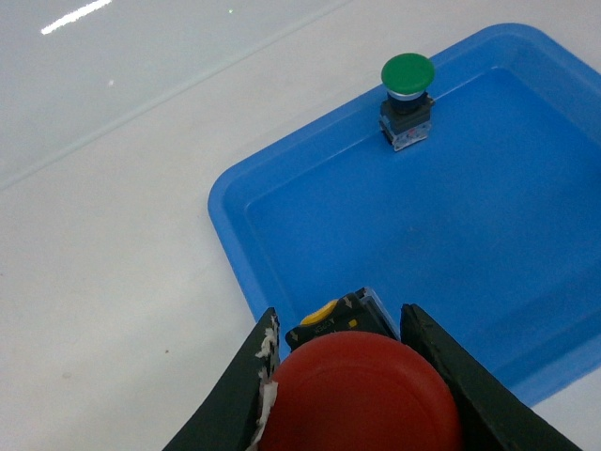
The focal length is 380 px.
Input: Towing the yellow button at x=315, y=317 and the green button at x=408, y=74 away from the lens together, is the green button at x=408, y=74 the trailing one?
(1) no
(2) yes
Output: 1
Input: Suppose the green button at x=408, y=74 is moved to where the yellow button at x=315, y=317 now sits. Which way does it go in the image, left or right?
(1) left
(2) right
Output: 1
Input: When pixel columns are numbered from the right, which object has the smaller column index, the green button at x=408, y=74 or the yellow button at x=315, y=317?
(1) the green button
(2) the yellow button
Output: 1
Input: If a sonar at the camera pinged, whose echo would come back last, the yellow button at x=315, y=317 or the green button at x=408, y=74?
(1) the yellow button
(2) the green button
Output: 2
